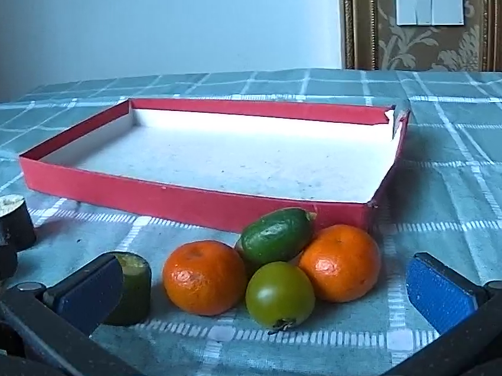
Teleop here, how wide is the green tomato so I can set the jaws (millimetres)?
35
